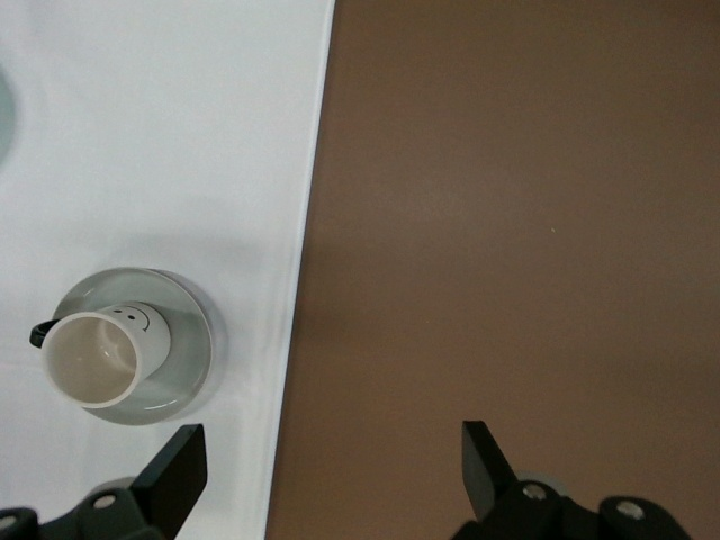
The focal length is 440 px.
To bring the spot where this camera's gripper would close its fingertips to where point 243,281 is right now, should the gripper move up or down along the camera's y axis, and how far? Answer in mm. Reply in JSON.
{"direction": "up", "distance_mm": 48}

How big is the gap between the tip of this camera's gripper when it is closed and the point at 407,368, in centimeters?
35.8

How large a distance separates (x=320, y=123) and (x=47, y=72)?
11.83 inches

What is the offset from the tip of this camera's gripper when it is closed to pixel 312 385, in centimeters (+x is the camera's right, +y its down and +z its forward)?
(-4.9, 7.4, 35.0)

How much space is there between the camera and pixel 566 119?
1.577 feet

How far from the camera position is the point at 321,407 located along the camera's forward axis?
0.52 meters

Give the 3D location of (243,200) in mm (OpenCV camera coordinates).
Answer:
(-134, -80, 487)

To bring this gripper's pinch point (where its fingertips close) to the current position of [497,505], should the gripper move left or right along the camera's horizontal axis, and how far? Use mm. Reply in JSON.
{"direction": "right", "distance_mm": 43}

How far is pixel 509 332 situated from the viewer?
0.51 meters

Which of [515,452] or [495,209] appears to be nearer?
[495,209]

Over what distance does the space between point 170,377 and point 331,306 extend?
20.5 centimetres

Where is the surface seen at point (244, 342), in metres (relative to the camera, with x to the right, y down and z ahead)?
(-0.137, 0.082, 0.506)

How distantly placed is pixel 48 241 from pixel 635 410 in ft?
2.35

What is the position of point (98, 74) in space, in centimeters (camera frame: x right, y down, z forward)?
(-28.8, -21.5, 47.0)

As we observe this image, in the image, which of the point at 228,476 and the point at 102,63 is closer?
the point at 102,63

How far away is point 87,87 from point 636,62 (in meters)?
0.60

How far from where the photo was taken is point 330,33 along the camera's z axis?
0.47m

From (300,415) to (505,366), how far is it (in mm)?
250

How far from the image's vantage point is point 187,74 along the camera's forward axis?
471 mm

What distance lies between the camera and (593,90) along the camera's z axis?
47.7 cm

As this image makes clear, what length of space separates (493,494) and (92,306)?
0.52 m

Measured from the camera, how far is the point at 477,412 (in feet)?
1.70

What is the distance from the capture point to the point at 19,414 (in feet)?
1.69

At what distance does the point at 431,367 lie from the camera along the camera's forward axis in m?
0.51

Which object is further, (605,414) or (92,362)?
(605,414)
